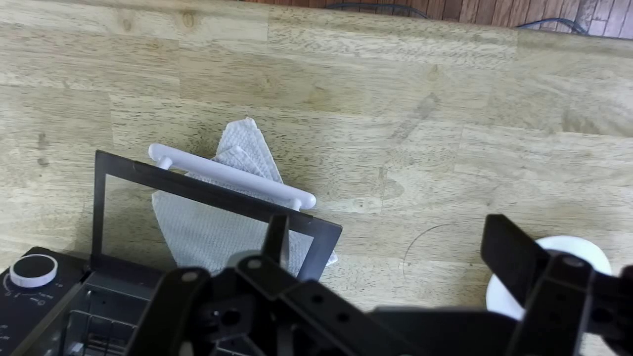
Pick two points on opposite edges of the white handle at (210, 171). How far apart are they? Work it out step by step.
Physical size ≈ 20.2 cm
Edges: (148, 152), (314, 204)
Apparent size = √((314 - 148)² + (204 - 152)²) = 174 px
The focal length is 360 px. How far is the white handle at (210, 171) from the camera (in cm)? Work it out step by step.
Depth = focal length × physical size / apparent size = 360 × 20.2 / 174 = 41.8 cm
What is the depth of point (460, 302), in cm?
52.9
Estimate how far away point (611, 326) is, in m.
0.113
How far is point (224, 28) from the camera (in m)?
0.398
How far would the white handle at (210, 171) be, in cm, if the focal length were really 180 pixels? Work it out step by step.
Depth = focal length × physical size / apparent size = 180 × 20.2 / 174 = 20.9 cm
